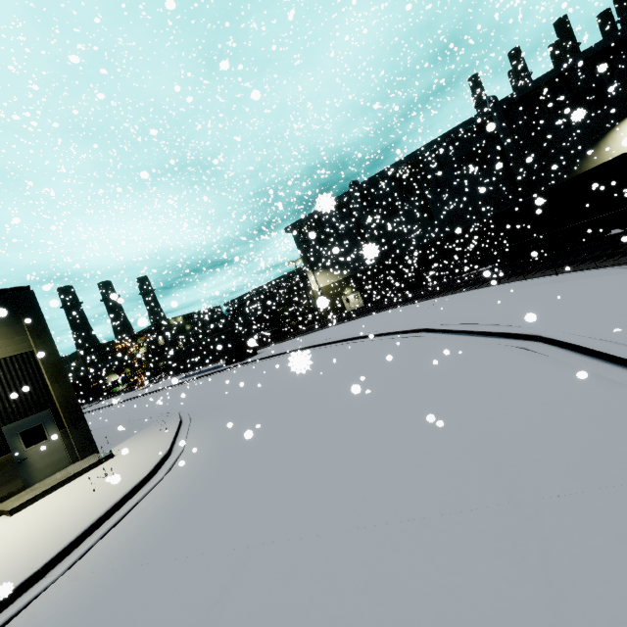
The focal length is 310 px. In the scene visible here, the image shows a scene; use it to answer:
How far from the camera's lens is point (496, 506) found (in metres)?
3.79

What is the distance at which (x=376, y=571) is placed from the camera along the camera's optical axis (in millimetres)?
3551

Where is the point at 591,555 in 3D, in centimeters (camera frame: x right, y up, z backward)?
(255, -223, -288)

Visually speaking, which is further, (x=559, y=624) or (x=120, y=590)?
(x=120, y=590)

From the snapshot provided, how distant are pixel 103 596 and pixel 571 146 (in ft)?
145

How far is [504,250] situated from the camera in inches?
962

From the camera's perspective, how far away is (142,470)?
9.34 meters

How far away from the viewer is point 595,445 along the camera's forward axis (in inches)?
163

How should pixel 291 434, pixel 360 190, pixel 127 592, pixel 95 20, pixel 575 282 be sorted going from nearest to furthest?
1. pixel 127 592
2. pixel 291 434
3. pixel 95 20
4. pixel 575 282
5. pixel 360 190

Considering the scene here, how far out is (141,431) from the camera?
1548cm

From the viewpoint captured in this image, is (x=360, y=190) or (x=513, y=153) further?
(x=360, y=190)

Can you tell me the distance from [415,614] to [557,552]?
1492 mm

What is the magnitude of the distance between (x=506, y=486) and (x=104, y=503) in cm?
918

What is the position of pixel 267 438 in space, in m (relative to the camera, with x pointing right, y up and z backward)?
(-1.30, -3.55, -8.91)

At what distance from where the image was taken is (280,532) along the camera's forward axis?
480cm

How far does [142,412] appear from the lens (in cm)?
2442

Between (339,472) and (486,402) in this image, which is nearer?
(339,472)

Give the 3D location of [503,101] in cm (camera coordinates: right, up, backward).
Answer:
(1948, 2180, -3222)

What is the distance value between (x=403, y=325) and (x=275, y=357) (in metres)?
13.0

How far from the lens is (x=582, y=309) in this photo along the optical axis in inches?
346

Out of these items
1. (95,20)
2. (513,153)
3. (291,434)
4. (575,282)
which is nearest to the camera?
(291,434)

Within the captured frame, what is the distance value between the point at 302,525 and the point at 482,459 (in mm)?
2895

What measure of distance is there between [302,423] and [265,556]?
465 centimetres
